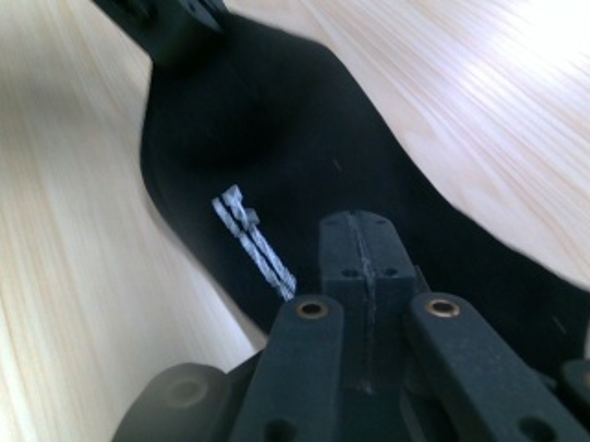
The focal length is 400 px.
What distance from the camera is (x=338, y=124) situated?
0.480ft

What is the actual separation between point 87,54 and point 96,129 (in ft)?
0.190

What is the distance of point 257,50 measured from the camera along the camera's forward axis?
14.1cm

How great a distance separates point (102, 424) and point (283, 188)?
0.281ft

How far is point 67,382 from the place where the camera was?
0.398 feet

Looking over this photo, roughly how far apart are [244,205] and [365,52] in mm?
129

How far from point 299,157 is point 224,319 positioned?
59 millimetres

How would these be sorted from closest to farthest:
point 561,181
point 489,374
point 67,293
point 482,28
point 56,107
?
point 489,374 → point 67,293 → point 561,181 → point 56,107 → point 482,28

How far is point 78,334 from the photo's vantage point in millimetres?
129

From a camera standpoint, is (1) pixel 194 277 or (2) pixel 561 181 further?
(2) pixel 561 181

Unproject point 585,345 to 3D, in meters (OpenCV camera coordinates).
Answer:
(0.083, 0.035, 0.109)

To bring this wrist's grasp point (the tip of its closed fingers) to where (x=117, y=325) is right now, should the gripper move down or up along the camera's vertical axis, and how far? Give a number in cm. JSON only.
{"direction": "down", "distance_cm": 2.7}

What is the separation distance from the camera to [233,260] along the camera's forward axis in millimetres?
118

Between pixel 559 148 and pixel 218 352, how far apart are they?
162 mm

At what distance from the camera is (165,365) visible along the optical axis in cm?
12.3

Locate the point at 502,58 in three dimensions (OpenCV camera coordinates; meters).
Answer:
(0.109, -0.086, 0.203)

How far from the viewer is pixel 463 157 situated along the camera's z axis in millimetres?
166

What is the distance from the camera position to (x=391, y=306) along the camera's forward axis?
71mm

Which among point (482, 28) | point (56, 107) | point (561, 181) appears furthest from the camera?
point (482, 28)

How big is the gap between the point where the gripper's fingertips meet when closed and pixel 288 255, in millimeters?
18

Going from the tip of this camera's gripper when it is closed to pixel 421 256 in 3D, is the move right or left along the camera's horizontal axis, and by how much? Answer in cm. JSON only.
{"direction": "right", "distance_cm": 2.4}

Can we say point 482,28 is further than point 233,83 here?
Yes

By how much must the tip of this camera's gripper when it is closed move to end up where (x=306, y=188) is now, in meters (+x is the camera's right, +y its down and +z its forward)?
(-0.011, -0.017, 0.019)

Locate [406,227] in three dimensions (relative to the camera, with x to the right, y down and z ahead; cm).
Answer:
(3.6, 0.2, 12.8)

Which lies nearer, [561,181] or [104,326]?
[104,326]

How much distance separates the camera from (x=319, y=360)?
0.182 ft

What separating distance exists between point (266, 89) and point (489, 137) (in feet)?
0.333
